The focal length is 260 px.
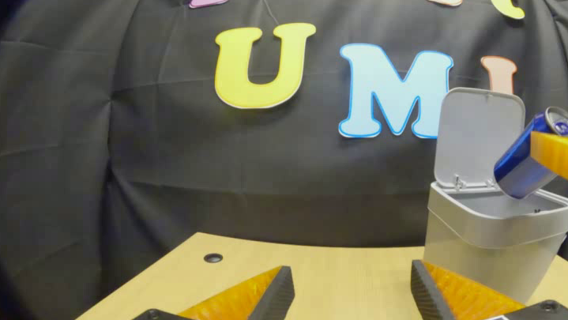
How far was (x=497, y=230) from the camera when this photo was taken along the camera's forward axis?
21.3cm

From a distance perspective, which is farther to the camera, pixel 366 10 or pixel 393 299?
pixel 366 10

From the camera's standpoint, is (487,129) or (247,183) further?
(247,183)

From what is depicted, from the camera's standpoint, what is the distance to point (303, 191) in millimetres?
785

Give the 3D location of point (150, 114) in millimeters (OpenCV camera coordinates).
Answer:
(-533, -191, 881)

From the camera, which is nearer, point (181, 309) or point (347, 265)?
point (181, 309)

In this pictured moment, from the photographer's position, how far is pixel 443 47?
68.4 centimetres

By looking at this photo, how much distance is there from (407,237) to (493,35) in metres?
0.982

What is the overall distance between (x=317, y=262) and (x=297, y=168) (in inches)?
12.83

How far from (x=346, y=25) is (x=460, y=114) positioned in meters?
0.572

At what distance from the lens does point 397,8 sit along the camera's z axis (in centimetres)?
69.9

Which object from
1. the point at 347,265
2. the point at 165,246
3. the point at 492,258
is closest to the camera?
the point at 492,258

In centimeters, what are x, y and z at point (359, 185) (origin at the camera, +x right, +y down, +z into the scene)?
(23.1, 9.0, 74.9)

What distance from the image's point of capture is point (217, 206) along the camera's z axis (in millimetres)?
859

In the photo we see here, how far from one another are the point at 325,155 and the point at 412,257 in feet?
1.442

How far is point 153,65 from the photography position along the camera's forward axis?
2.845 ft

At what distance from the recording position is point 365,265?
2.002 feet

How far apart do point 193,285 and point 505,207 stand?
0.751 meters

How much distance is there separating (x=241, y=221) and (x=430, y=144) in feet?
2.270

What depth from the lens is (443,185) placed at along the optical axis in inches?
16.02

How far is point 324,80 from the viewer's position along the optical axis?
2.481 feet

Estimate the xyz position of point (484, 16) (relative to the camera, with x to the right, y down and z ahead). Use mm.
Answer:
(768, -692, 628)

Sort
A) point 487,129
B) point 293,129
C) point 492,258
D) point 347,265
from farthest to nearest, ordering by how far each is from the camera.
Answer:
1. point 293,129
2. point 347,265
3. point 487,129
4. point 492,258
